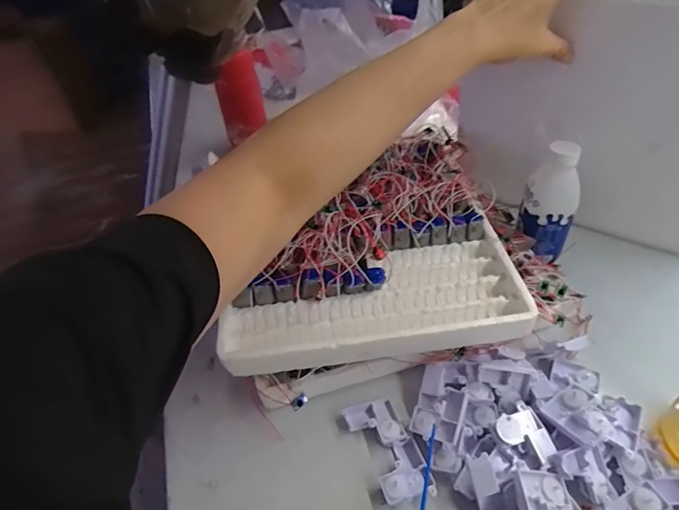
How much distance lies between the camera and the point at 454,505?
347mm

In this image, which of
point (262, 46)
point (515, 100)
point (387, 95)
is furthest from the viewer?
point (262, 46)

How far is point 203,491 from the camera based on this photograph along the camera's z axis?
1.210 ft

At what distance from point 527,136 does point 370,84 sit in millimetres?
275

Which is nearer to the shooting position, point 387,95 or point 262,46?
point 387,95

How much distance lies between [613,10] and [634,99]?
0.099m

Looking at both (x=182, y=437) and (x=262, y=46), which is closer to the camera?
(x=182, y=437)

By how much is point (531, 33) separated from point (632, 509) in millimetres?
395

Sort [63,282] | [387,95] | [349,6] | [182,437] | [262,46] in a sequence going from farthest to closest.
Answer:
1. [262,46]
2. [349,6]
3. [182,437]
4. [387,95]
5. [63,282]

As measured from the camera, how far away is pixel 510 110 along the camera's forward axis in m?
0.521

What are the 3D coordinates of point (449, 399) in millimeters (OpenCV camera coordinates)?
(96, 127, 383)

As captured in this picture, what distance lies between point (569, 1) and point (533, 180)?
17.1cm

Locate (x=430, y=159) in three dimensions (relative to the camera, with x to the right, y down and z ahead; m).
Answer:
(0.111, -0.117, 0.534)

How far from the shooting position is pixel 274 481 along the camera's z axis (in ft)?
1.221

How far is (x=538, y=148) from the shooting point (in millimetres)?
533

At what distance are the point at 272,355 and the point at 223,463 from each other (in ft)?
0.358

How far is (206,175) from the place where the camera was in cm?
31.5

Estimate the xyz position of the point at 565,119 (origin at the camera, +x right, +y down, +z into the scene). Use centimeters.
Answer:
(25.9, -15.5, 50.0)

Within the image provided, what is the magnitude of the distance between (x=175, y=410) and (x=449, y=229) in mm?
328

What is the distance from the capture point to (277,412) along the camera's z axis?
41.6 centimetres

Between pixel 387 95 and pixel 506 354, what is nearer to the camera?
pixel 387 95

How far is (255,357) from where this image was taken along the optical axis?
371 millimetres

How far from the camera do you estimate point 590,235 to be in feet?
1.891
